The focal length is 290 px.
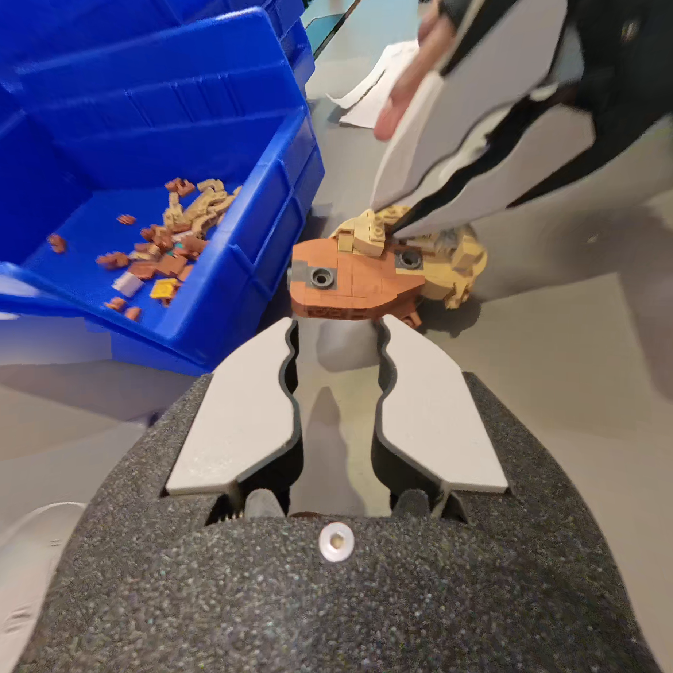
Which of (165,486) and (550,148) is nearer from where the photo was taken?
(165,486)

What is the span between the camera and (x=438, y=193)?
151 mm

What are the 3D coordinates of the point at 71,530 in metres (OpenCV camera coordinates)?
(-0.160, 0.117, 0.177)

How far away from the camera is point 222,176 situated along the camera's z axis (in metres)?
0.283

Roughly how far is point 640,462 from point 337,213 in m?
0.260

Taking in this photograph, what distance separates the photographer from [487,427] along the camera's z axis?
7.4 cm

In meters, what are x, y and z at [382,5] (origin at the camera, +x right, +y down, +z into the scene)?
(0.115, -0.822, 0.743)

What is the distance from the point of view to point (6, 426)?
236 millimetres

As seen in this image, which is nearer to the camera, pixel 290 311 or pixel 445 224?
pixel 445 224

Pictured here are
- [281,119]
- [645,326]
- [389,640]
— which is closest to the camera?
[389,640]

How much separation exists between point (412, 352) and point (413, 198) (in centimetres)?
19.8

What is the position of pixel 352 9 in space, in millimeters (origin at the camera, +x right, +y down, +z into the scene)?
(44, -868, 793)

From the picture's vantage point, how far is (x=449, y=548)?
4.8 centimetres

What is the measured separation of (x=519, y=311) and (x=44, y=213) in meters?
0.441

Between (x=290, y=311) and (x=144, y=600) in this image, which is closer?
(x=144, y=600)

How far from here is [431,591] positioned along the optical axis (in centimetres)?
4.3

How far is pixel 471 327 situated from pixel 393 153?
0.361 feet

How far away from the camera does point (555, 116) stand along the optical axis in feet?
0.396

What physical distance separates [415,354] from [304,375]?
0.110 m

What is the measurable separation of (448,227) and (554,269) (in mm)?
94

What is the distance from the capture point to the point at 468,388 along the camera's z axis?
8.6 centimetres

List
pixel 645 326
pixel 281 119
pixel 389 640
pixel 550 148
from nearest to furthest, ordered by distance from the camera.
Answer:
pixel 389 640
pixel 550 148
pixel 645 326
pixel 281 119

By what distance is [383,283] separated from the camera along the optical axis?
15.7cm
